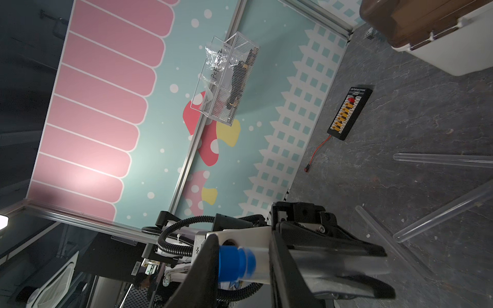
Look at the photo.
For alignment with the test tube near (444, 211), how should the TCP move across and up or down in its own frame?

Right by 305 mm, down by 108 mm.

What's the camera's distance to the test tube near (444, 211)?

262 mm.

